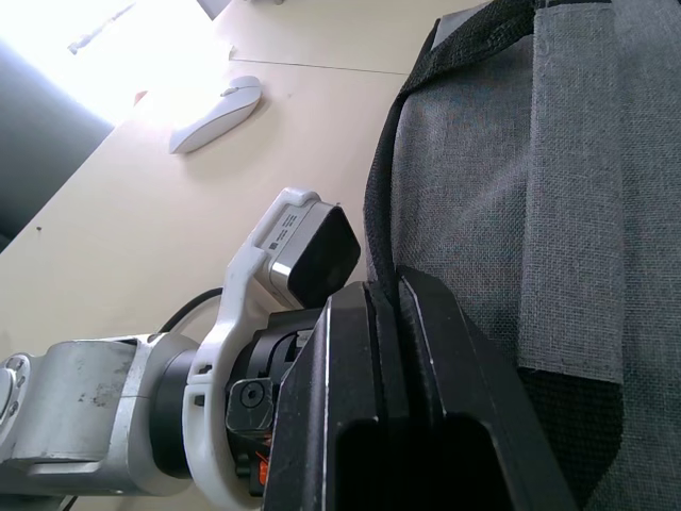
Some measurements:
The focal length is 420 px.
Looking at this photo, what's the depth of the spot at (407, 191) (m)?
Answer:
It's 0.121 metres away.
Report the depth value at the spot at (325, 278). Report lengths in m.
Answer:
Its depth is about 0.162 metres.
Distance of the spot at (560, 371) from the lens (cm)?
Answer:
About 7.7 centimetres from the camera.
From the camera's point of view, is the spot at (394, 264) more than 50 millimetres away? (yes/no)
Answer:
yes
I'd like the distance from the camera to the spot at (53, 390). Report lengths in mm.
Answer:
Depth: 146 millimetres.
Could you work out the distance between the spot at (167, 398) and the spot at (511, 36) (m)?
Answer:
I get 0.162 metres.
